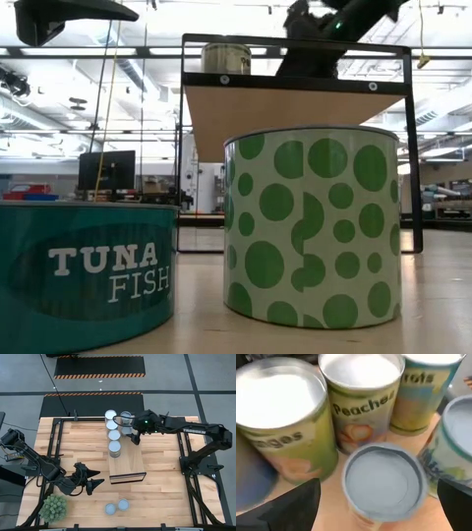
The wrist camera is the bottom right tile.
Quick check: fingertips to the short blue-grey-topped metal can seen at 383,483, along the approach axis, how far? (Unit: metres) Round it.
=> Around 0.02 metres.
